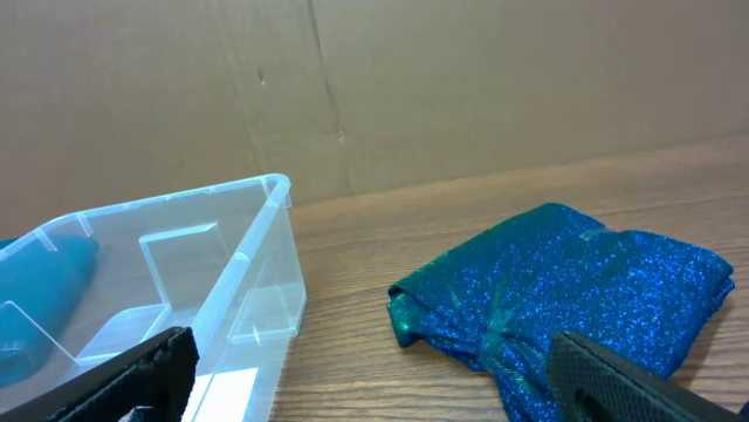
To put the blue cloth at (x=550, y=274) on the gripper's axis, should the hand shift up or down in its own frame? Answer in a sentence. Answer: In the end effector's frame, the vertical direction toward the blue cloth at (x=550, y=274) is down.
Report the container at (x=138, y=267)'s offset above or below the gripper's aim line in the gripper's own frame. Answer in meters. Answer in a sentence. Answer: The TCP, moving up or down in the gripper frame to center on the container at (x=138, y=267), needs to go 0.166 m down.
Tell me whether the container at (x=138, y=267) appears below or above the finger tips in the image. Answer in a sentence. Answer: In the image, the container at (x=138, y=267) is above the finger tips.
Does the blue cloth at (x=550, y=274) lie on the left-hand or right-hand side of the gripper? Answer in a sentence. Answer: Aligning the TCP with the blue cloth at (x=550, y=274) requires a shift to the right.
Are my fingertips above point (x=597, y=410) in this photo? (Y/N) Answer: Y.
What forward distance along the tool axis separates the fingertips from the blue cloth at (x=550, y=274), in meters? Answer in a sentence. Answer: The fingertips would draw level with the blue cloth at (x=550, y=274) after a forward move of 0.193 m.
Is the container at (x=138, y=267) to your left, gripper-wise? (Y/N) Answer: Y
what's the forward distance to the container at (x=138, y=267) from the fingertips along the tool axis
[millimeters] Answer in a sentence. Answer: The axial distance from the jaws to the container at (x=138, y=267) is 287 mm.
